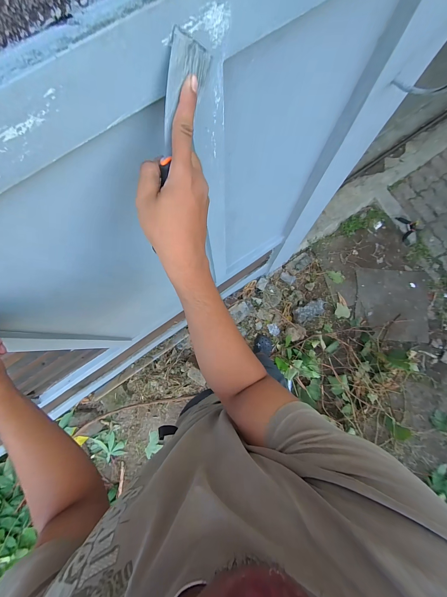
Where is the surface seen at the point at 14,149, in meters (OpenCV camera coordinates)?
(-0.177, -0.125, 0.199)

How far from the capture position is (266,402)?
33.1 centimetres

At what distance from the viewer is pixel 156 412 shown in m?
1.45

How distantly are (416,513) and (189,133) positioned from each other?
372 mm

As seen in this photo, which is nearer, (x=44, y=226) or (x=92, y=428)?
(x=44, y=226)

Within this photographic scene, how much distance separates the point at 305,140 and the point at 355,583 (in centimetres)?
68.5

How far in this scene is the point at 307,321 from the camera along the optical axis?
1562mm

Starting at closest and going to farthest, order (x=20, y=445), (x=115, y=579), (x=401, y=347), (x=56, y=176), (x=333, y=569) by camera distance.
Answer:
(x=333, y=569) < (x=115, y=579) < (x=56, y=176) < (x=20, y=445) < (x=401, y=347)

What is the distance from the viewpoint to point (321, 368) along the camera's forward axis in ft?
4.74

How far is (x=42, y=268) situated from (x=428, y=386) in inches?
85.10

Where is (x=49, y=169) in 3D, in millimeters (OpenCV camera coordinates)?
(-172, -127, 232)

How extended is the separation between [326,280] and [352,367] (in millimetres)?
583

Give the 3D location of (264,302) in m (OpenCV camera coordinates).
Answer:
(0.261, 0.026, 1.517)

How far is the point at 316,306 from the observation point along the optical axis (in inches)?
60.40

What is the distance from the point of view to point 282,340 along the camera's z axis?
1.54 m

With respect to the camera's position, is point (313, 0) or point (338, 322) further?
point (338, 322)

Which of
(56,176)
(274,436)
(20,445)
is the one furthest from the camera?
(20,445)

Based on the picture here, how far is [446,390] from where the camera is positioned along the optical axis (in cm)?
160.3

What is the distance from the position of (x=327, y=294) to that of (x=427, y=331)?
31.21 inches

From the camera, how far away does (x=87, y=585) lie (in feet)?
0.66

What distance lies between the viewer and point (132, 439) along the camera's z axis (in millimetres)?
1439

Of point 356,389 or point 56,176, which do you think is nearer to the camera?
point 56,176

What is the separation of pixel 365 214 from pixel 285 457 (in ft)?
6.07
